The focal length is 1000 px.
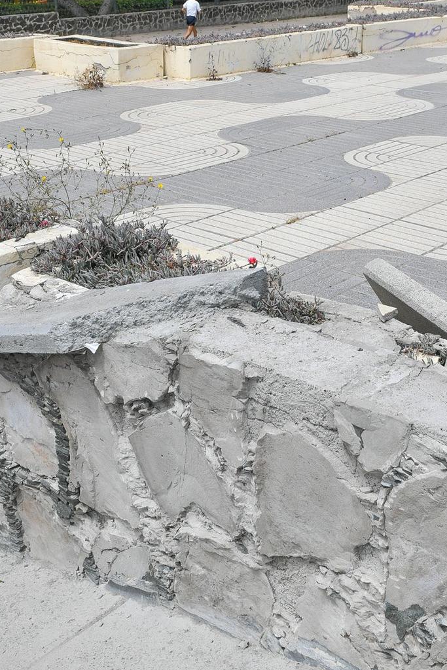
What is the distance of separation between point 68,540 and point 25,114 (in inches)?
446

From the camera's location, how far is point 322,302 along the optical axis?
415cm

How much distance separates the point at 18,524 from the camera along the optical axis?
3.99 meters

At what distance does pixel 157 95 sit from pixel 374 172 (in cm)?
636

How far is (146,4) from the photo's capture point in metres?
30.3

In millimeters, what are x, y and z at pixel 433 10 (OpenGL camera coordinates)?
(5098, 7870, -23426)

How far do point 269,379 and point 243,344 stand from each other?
0.19 metres

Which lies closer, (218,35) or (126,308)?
(126,308)

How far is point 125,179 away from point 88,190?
0.37 m

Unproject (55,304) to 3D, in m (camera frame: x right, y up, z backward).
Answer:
(-0.62, 0.12, -3.79)

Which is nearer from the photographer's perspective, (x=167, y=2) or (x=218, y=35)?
(x=218, y=35)

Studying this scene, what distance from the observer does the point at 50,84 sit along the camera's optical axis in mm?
17003

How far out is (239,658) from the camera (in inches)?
124

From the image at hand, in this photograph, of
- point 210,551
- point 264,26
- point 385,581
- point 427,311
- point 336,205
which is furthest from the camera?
point 264,26

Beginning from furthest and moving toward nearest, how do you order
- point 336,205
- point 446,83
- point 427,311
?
1. point 446,83
2. point 336,205
3. point 427,311

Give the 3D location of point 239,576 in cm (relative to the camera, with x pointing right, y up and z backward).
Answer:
(5, -74, -317)

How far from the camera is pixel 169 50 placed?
56.1 ft

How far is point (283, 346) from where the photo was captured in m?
2.94

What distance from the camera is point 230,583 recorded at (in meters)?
3.21

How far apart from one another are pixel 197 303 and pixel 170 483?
0.58 meters

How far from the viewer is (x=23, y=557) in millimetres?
4025

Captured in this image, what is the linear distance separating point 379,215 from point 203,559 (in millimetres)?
5863

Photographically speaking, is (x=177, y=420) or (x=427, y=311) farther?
(x=427, y=311)
